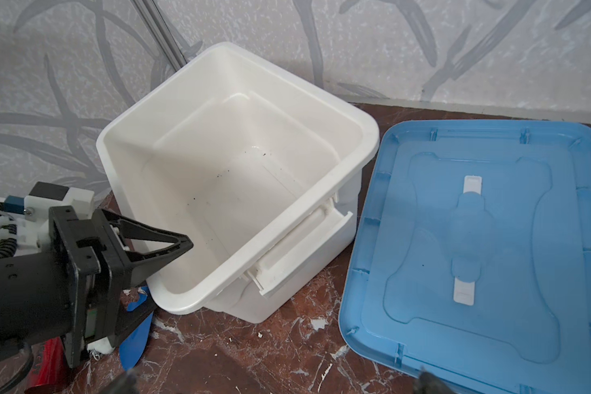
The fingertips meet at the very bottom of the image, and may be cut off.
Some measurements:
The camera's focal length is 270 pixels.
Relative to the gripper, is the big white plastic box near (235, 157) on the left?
Yes.
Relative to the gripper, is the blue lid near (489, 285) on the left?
No.
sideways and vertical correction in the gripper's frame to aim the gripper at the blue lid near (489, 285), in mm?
240 to the right, 99 down
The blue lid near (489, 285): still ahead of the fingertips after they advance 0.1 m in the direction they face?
Yes.
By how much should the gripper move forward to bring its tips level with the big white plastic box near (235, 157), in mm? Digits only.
425
